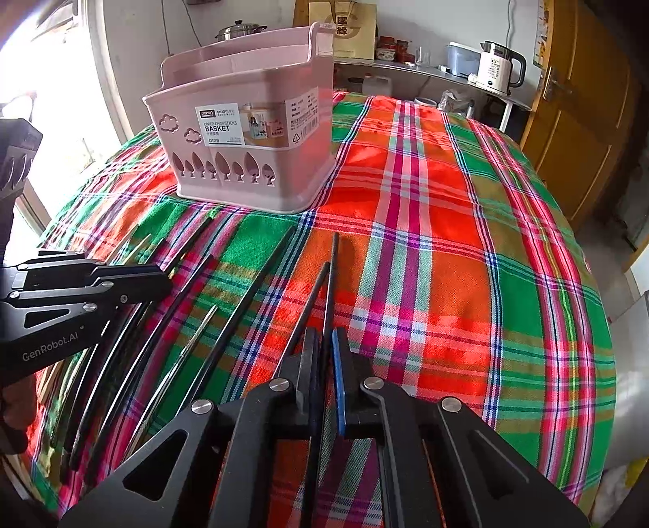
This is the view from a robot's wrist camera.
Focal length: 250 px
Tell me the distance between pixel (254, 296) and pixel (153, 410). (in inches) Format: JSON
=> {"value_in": 3.8}
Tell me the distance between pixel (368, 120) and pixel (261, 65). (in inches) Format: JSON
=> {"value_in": 8.4}
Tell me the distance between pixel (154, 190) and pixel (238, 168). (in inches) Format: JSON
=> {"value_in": 5.1}
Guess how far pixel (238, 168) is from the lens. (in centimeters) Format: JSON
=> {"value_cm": 17.2}
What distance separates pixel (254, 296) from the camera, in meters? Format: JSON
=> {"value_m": 0.144}
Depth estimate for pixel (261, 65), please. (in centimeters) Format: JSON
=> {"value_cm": 13.2}
